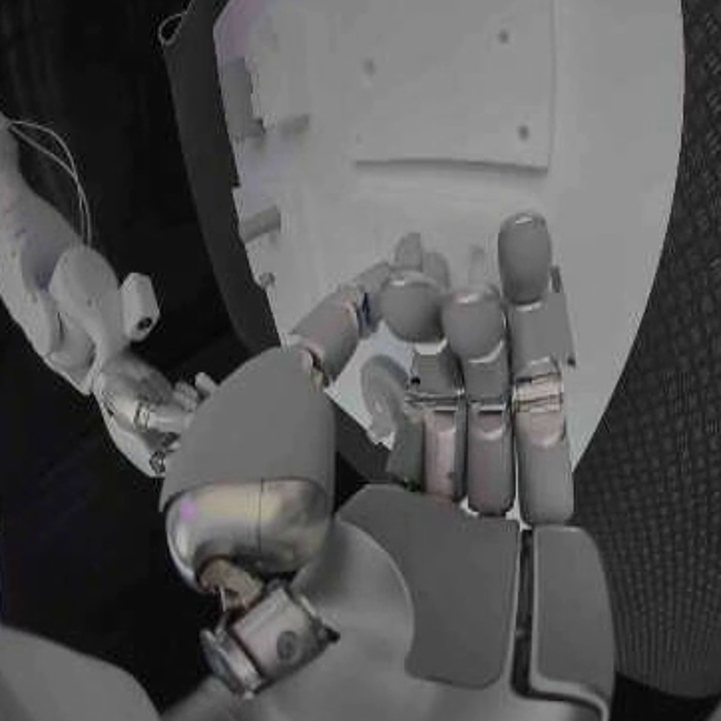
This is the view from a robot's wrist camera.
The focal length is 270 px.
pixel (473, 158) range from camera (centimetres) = 9.2
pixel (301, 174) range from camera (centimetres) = 19.0
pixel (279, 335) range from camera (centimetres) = 41.3
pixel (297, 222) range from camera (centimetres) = 20.8
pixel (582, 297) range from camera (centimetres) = 9.0
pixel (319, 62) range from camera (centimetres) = 12.6
